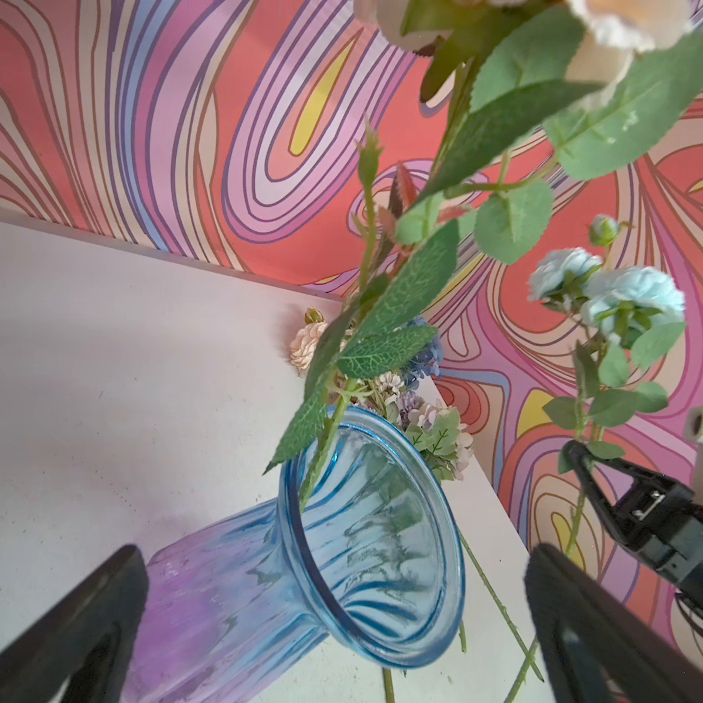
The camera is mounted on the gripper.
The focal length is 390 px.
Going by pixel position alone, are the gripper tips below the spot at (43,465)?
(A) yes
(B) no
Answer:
A
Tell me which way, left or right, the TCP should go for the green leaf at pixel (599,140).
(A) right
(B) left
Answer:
A
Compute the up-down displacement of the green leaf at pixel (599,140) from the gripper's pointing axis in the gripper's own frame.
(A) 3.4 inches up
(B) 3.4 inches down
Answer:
A
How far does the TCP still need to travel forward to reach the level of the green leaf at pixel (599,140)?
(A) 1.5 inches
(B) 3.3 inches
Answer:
B
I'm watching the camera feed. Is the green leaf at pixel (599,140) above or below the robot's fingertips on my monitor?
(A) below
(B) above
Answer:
B
